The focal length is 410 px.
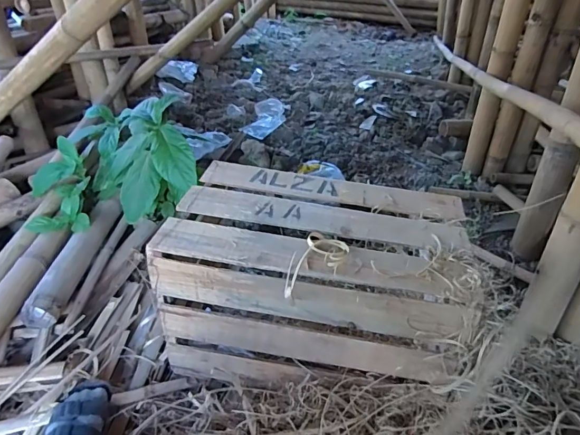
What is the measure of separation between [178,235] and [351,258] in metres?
0.320

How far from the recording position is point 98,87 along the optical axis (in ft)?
6.227

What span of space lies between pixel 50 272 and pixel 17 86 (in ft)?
1.508

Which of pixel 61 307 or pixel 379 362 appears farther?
pixel 61 307

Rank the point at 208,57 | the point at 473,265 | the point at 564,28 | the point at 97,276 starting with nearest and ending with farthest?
the point at 473,265
the point at 97,276
the point at 564,28
the point at 208,57

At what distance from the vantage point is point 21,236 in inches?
44.56

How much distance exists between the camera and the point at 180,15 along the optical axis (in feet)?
8.623

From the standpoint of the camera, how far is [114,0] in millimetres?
849

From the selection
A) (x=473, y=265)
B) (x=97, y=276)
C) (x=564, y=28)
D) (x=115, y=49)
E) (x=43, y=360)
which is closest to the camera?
(x=473, y=265)

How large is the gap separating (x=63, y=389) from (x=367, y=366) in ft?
2.045

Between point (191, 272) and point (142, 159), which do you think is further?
point (142, 159)

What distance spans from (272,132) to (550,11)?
1.150m

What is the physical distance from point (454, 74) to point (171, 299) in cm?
222.1

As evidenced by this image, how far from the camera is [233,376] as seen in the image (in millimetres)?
877

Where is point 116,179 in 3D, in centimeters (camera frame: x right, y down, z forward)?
(-52.9, -11.7, 129.4)

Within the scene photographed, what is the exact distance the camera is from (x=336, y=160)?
5.793 ft

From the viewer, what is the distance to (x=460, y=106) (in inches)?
88.47

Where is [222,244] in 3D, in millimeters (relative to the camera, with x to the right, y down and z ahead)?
(-123, 49, 764)

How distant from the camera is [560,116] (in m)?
0.802

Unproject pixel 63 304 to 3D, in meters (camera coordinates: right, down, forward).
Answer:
(-0.535, 0.207, 1.004)

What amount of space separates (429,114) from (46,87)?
72.24 inches

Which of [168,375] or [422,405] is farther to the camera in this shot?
[168,375]

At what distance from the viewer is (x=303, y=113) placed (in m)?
2.169
